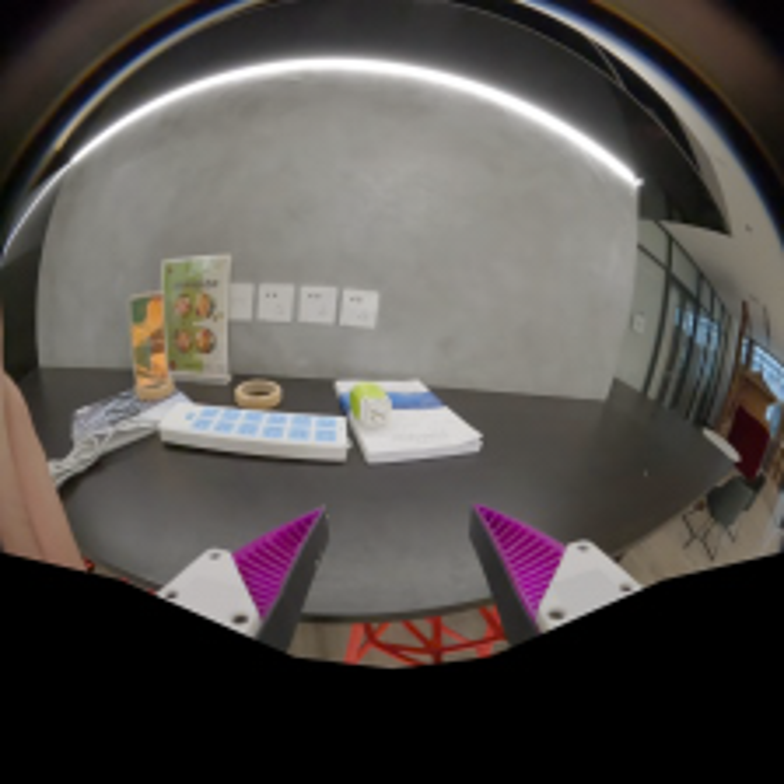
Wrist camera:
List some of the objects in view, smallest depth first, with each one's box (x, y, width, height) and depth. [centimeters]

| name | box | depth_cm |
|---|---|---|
| white power strip | [161, 402, 189, 60] | 41.6 |
| beige tape roll | [133, 378, 42, 24] | 49.8 |
| white book | [336, 382, 147, 84] | 56.6 |
| green and white box | [161, 256, 70, 129] | 57.9 |
| beige tape roll | [234, 378, 50, 32] | 63.6 |
| white wall socket | [228, 284, 28, 38] | 66.0 |
| white wall socket | [256, 284, 38, 38] | 67.1 |
| white wall socket | [298, 287, 38, 39] | 69.3 |
| white wall socket | [340, 290, 42, 39] | 71.3 |

